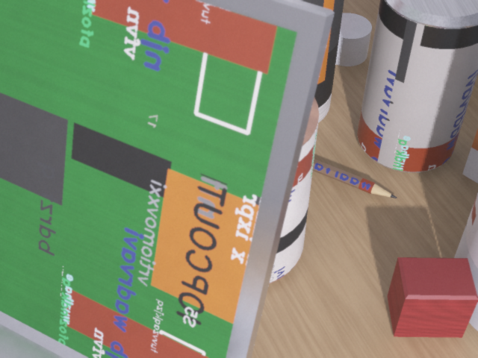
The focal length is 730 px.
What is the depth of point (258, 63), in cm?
26.4
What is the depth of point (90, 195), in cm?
32.5
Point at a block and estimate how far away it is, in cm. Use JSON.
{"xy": [432, 297], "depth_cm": 37.3}
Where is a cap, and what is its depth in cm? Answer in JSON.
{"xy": [353, 39], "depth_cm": 54.8}
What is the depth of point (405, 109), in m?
0.45
